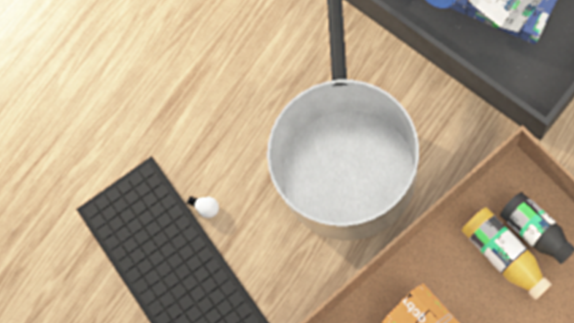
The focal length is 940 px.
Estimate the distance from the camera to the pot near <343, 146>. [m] 1.36m
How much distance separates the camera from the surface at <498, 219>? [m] 1.30m
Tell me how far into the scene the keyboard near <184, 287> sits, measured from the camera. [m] 1.32m
